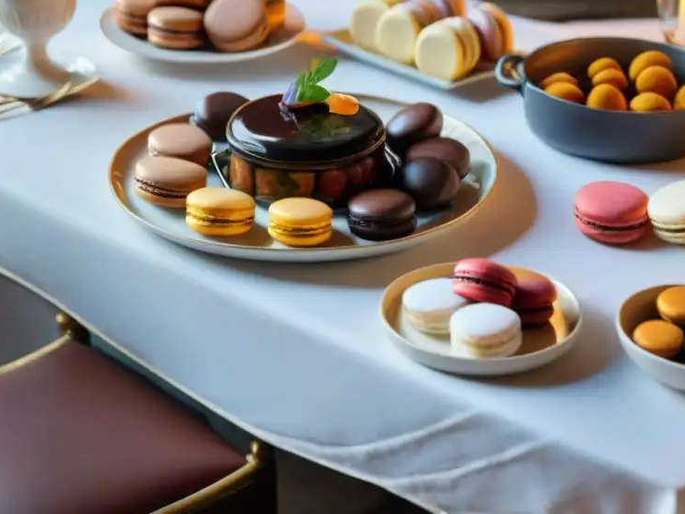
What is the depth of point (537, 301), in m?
1.056
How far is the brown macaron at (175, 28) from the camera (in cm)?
159.1
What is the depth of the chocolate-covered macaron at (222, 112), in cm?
135.4
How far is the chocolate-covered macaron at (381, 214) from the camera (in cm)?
117.3
